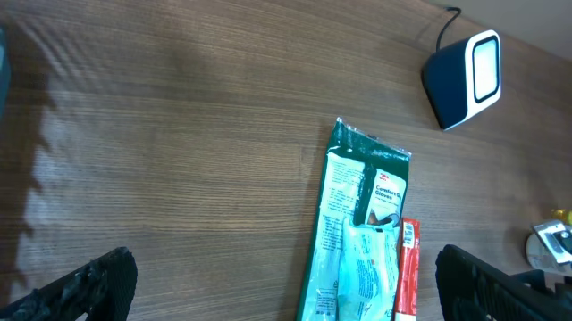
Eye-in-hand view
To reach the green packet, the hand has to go right.
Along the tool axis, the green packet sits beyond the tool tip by twenty-six centimetres.
